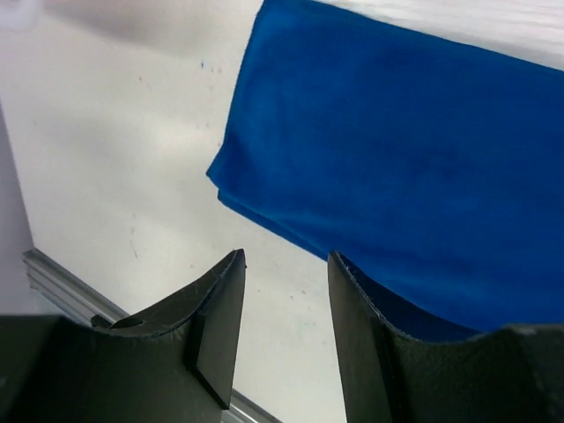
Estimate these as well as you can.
Project the fingertip-to-cloth at (400, 149) vector onto the approach axis: how long is it?
[A] 0.019 meters
[B] 0.041 meters
[C] 0.188 meters
[D] 0.088 meters

[D]

gripper to the cloth at (400, 149): go left or go right?
[A] left
[B] right

[B]

